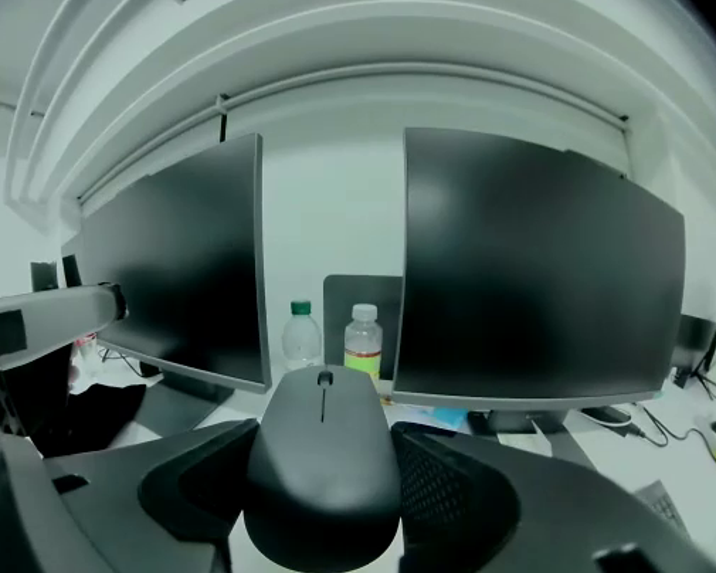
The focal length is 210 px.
[request] What's the camera's distance to the surface at (281,278)? In cm, please.
[reply] 73.8 centimetres
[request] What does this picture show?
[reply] A gripper holds a dark computer mouse in front of a white desk with two large monitors and two plastic bottles.
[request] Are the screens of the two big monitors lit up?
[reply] No, they are dark.
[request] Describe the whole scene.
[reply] A wide, curved view shows a white desk against a pale wall, with a large dark monitor on each side and two clear plastic bottles between them, one with a green cap and one with a white cap. In the foreground, a dark mouse sits between the black pads of a gripper. Some cables lie on the desk at the right, and pale pipes run along the wall above.
